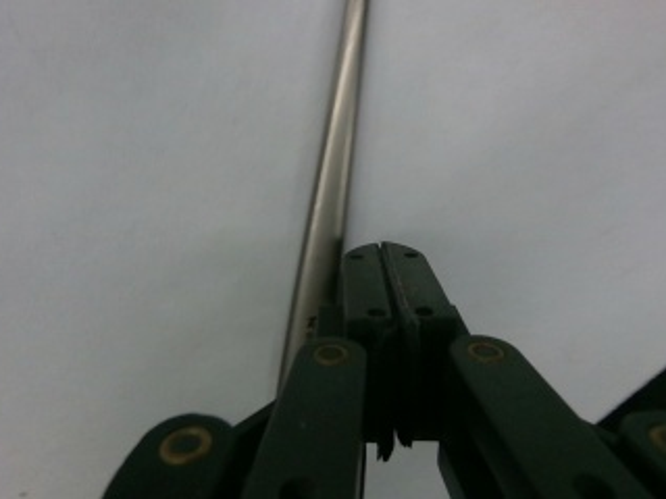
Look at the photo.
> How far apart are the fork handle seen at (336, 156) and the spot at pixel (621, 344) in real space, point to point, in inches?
3.8 in
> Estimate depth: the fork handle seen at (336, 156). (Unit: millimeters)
112 mm
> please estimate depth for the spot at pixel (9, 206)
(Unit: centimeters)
10.8 cm
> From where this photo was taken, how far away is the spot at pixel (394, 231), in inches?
4.6 in
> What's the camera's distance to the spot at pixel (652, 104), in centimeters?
11.7 cm
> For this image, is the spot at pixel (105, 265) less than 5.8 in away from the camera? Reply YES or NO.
YES
